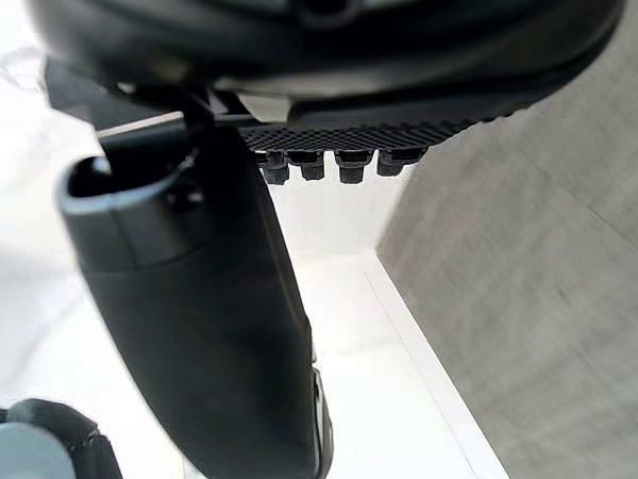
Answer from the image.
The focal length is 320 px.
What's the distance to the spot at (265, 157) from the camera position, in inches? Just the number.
4.5
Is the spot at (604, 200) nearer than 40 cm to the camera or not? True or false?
False
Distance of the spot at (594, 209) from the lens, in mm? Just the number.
601
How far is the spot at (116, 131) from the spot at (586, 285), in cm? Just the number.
81.3
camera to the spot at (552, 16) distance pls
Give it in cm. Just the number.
4.3
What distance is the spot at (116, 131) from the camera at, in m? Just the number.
0.051
